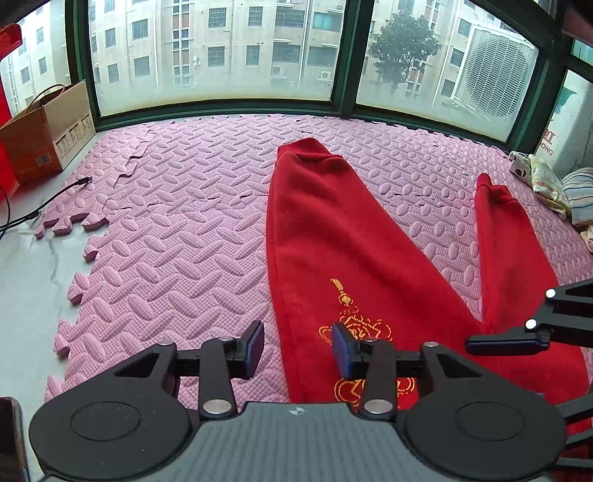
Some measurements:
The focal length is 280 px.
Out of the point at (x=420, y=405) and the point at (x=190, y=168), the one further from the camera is the point at (x=190, y=168).
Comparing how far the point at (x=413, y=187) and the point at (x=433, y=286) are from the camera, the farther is the point at (x=413, y=187).
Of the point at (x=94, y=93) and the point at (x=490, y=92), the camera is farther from the point at (x=490, y=92).
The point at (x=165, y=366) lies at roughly 78 mm from the camera.
